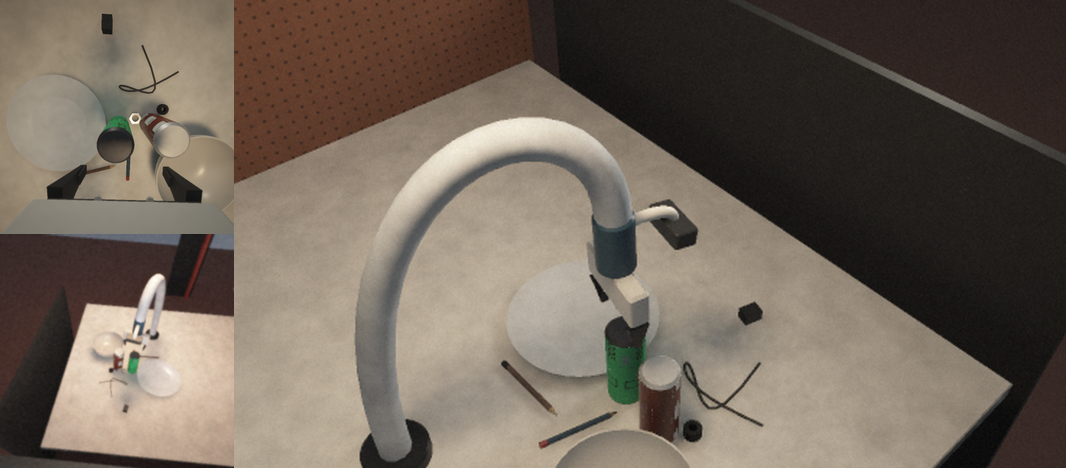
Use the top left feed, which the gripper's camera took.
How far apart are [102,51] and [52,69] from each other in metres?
0.124

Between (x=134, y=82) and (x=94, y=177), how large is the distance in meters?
0.269

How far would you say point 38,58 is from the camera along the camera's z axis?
27.8 centimetres

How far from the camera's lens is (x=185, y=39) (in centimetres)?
25.4

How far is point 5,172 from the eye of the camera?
0.321 metres

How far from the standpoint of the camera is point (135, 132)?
0.951 feet

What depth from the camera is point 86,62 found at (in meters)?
0.273

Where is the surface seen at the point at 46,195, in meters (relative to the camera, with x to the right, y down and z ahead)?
(-0.187, 0.209, 0.325)

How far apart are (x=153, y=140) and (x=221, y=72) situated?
270mm

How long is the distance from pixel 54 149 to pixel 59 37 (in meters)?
0.268

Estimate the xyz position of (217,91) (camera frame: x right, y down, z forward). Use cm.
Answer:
(25.0, -6.3, 26.6)

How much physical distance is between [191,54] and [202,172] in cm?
30.0

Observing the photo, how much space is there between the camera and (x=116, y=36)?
0.262 metres

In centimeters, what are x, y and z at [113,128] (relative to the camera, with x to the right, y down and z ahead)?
(-0.5, 1.6, 15.6)

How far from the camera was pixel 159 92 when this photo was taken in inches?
10.77

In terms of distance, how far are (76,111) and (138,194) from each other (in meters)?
0.276

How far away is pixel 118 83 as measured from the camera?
0.276 metres

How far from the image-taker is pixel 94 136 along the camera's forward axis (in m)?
0.285
